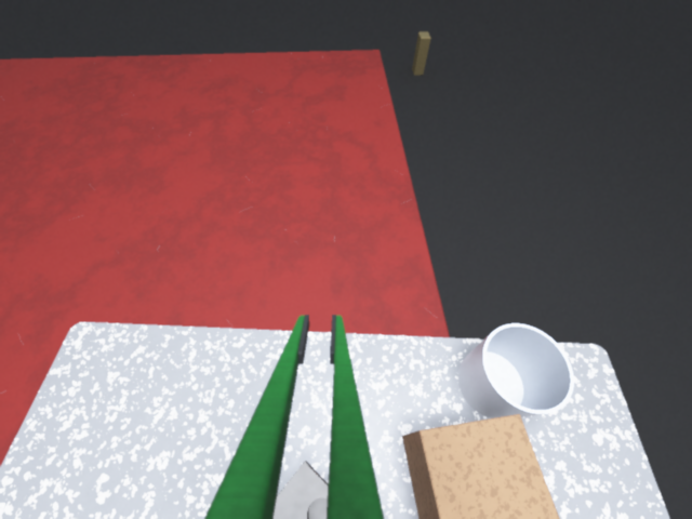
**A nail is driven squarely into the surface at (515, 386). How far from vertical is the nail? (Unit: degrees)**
approximately 0 degrees

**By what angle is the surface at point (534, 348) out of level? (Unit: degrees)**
approximately 89 degrees

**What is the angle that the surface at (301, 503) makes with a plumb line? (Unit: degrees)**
approximately 90 degrees

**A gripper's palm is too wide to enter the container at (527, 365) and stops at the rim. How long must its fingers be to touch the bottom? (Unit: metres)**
approximately 0.08 m

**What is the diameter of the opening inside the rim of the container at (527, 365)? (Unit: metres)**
approximately 0.07 m

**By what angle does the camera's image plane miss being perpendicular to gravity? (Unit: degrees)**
approximately 31 degrees

